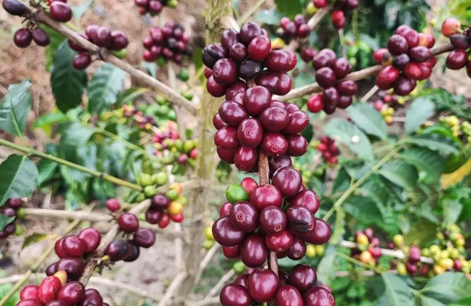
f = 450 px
Test: the ripe red coffee cherry at (263, 285) width greater than 0.03 metres? Yes or no? no
open gripper how much for the cluster of coffee cherries at (269, 219) in meters? Roughly is fine. roughly 0.05 metres
At what distance from the camera does the ripe red coffee cherry at (263, 285) appear in meters? Roughly is fine. Close to 0.19 metres.
Depth of the green leaf at (67, 79) from the viewer in meters? Roughly is fine. About 0.39 metres.
Using depth, how far is the ripe red coffee cherry at (263, 285) from the cluster of coffee cherries at (269, 219) in meters? Roughly is fine. Best guess: 0.03 metres.
